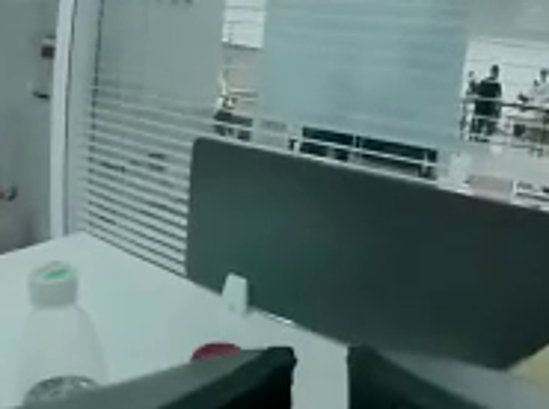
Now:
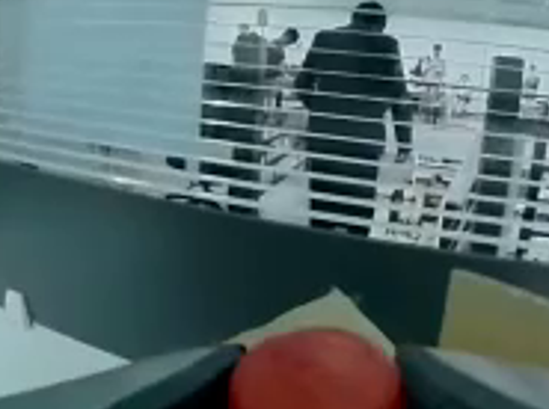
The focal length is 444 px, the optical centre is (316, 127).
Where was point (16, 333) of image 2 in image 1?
[231, 317]
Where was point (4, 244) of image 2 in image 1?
[233, 228]
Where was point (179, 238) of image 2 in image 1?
[445, 228]
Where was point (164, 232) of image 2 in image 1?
[428, 222]
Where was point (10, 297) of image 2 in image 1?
[231, 282]
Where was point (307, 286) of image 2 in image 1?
out of view
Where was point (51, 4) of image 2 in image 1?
out of view
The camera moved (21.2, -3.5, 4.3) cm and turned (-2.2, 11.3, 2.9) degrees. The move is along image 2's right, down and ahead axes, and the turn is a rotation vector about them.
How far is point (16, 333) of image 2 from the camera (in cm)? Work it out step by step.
Match in image 1: (231, 317)
Lens distortion: too large to triangulate
Depth by eye ≈ 54.7 cm
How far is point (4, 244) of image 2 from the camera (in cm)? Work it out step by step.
Match in image 1: (233, 228)
Lens distortion: too large to triangulate
Depth by eye ≈ 56.5 cm
